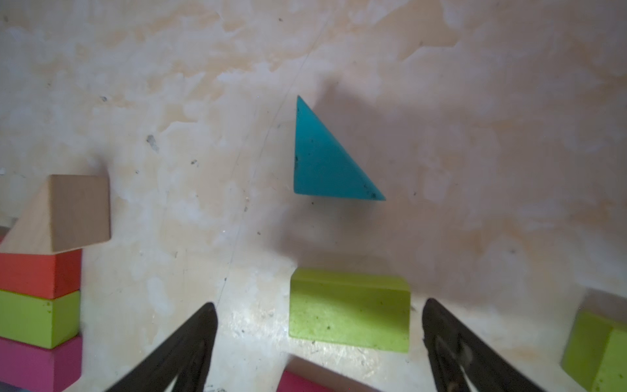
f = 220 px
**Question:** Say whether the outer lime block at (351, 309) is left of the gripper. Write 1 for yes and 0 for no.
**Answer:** 0

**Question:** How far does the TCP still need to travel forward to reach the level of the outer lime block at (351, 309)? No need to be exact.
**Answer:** approx. 11 mm

